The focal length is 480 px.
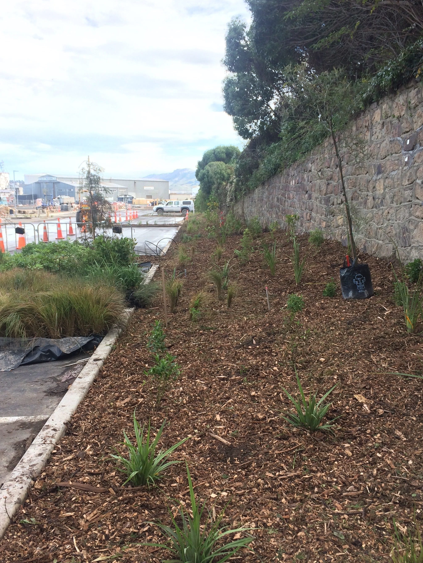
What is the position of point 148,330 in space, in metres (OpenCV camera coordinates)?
(-0.77, 0.60, 5.79)

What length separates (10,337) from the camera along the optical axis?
572cm

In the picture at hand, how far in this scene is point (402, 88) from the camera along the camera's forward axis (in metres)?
6.31

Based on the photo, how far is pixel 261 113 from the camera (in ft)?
66.9

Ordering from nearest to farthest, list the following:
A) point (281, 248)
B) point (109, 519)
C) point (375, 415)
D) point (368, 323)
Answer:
point (109, 519) < point (375, 415) < point (368, 323) < point (281, 248)

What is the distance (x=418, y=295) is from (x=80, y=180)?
11.3 m

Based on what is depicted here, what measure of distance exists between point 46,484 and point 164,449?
0.72 m

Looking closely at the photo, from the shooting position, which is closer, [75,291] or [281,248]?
[75,291]

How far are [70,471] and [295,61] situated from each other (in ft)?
51.8

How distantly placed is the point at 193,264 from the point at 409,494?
8769 mm

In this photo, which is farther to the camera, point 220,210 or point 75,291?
point 220,210

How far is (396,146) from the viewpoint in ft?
21.0

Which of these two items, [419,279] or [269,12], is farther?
[269,12]

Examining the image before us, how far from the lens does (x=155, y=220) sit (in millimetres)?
35423

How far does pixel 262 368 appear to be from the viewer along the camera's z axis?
403cm

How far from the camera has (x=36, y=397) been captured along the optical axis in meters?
4.38

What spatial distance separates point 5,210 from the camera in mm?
14664

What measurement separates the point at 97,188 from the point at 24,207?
5199 cm

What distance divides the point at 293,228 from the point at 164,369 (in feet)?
26.9

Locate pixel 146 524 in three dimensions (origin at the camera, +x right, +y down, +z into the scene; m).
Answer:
(-0.32, 1.21, 2.32)

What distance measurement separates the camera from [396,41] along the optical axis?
8.46 metres

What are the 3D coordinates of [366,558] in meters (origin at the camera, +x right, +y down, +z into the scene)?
(0.66, 1.18, 1.99)

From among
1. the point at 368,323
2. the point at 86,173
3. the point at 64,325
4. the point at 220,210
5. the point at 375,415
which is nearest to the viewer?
the point at 375,415
